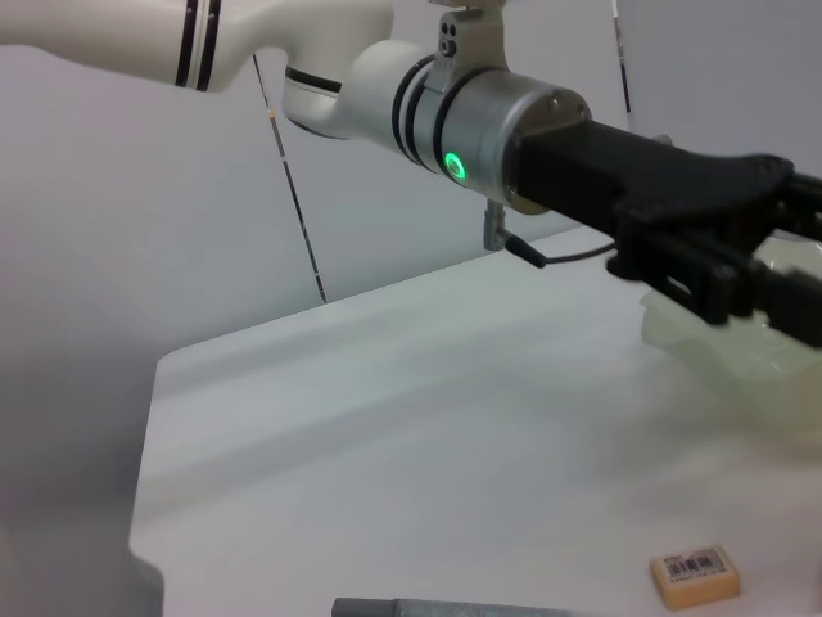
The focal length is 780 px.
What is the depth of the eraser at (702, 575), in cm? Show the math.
Actual span: about 3.3 cm
Opposite edges: (655, 586), (736, 569)
Span in the image = sqrt((736 - 655)^2 + (586 - 569)^2) = 83 px
Distance from the camera = focal length * actual span / span in the image = 780 * 3.3 / 83 = 31.0 cm
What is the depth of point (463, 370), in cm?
61.0
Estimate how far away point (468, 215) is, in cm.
90.9
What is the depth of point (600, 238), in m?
0.873
